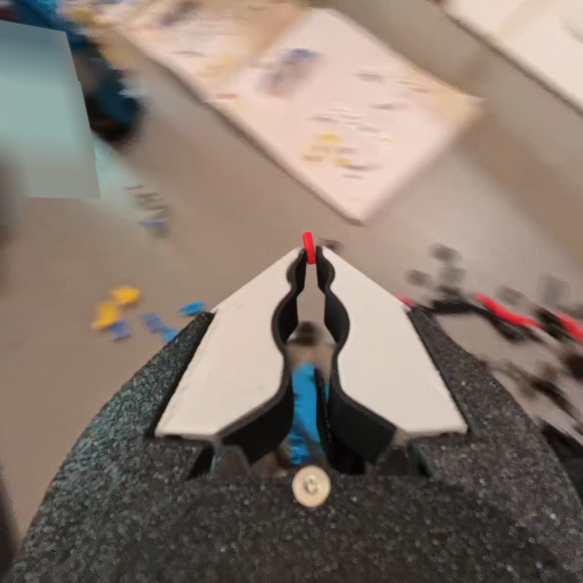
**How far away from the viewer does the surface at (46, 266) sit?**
Approximately 0.287 m.

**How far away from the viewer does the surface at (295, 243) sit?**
Approximately 0.231 m.

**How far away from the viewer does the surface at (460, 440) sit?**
Approximately 0.061 m.

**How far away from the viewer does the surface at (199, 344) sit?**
Approximately 0.087 m.

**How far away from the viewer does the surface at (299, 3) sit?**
Approximately 0.293 m.

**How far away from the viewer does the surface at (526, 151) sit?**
Approximately 0.203 m.

